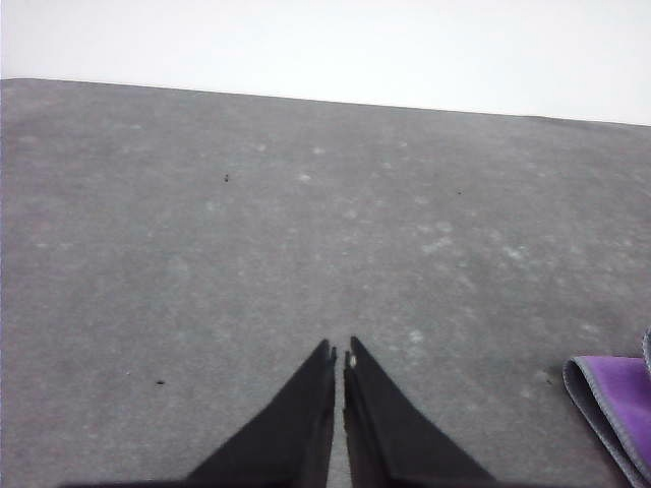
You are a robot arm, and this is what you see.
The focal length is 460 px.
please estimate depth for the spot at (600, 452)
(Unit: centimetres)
24.0 cm from the camera.
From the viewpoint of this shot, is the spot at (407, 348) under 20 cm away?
No.
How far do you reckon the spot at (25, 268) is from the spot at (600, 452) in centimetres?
Looks like 36.6 cm.
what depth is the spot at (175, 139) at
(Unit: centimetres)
52.8 cm or so.
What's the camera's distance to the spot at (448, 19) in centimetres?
It's roughly 67.4 cm from the lens.
